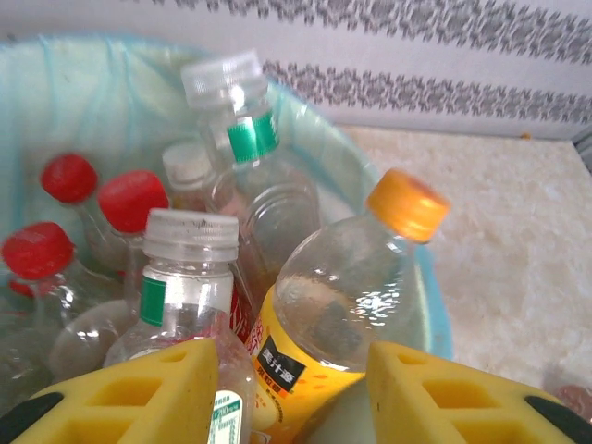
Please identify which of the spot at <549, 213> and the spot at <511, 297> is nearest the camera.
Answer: the spot at <511, 297>
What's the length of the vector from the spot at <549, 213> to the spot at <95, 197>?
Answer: roughly 76 centimetres
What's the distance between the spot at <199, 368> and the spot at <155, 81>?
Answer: roughly 18 centimetres
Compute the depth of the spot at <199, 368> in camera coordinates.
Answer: roughly 8 centimetres
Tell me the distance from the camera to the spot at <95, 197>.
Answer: roughly 24 centimetres
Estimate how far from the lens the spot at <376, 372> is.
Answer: roughly 9 centimetres
